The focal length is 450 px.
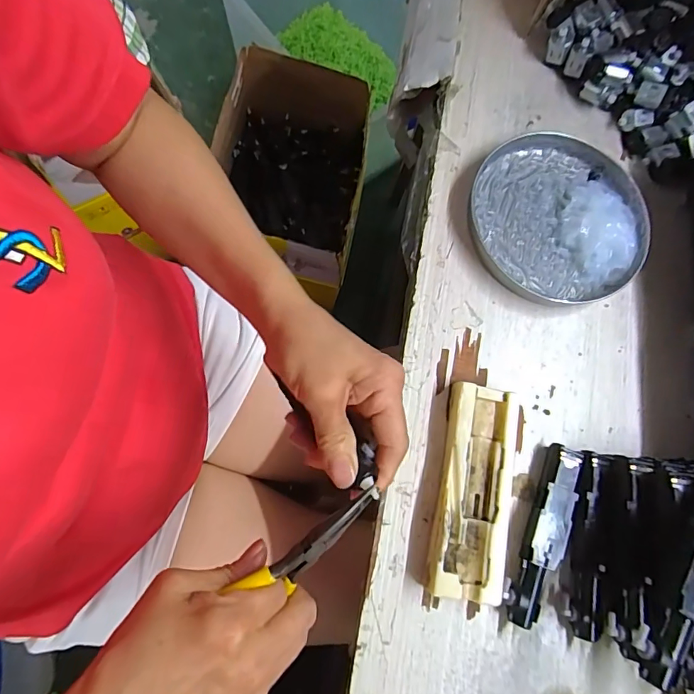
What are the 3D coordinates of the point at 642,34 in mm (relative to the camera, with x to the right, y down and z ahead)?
(253, -268, 385)

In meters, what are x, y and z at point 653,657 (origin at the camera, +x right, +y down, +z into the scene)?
(0.164, 0.166, 0.240)

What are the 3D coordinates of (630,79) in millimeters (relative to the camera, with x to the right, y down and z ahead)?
(240, -226, 380)

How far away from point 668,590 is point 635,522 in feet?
0.129

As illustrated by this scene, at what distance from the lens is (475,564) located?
29.3cm

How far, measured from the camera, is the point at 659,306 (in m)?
0.383

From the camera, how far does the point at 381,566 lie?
30.2 centimetres

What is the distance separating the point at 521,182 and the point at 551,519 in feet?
0.875

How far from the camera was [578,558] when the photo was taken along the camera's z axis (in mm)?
305

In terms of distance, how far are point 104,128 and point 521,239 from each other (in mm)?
303

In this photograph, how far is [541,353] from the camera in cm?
34.8

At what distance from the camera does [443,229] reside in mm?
362

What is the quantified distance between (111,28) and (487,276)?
28.3cm

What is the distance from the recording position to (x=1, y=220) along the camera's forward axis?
0.563ft

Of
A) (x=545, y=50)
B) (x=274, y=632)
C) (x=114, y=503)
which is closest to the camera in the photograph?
(x=274, y=632)

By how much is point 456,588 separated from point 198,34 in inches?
53.67

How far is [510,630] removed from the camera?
0.989 ft

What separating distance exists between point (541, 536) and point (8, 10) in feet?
1.256

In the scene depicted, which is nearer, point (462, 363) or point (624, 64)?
point (462, 363)

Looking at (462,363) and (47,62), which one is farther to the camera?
(462,363)

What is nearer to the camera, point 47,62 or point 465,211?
point 47,62

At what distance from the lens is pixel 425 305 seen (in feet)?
1.133

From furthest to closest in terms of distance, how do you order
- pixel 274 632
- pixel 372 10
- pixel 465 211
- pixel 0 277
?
pixel 372 10 > pixel 465 211 > pixel 274 632 > pixel 0 277
